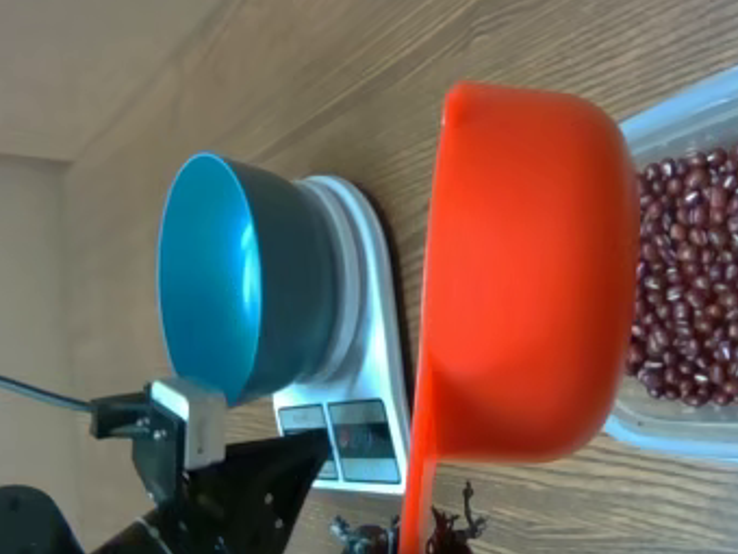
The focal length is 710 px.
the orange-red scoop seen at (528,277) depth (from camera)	8.6 cm
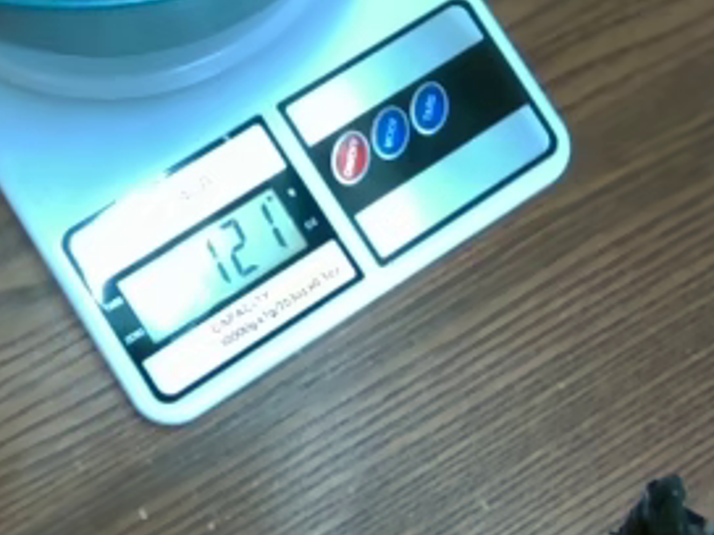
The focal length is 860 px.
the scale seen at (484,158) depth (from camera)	25.8 cm
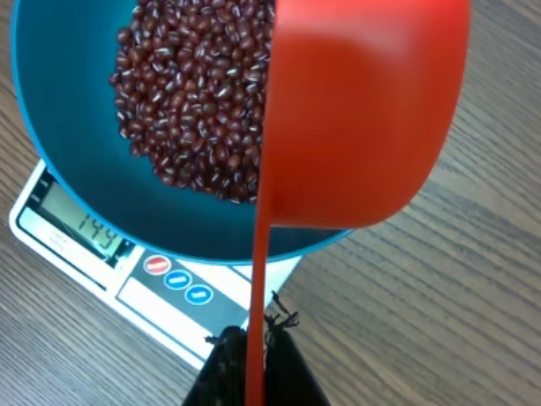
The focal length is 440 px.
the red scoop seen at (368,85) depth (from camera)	7.9 cm
